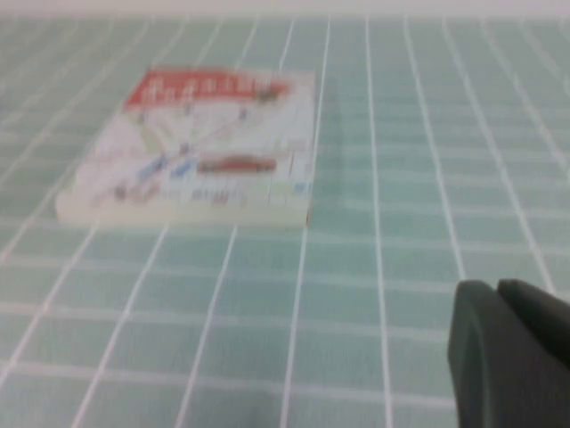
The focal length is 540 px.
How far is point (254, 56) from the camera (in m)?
0.577
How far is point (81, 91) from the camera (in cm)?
52.1
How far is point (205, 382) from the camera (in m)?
0.262
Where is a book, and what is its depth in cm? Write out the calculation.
Pixel: (210, 146)
Edge pixels: (93, 147), (313, 147)
Span in pixels = 313 - 93 = 220 px
Physical span ≈ 17.2 cm
Depth = focal length * physical span / span in pixels = 540 * 17.2 / 220 = 42.2 cm
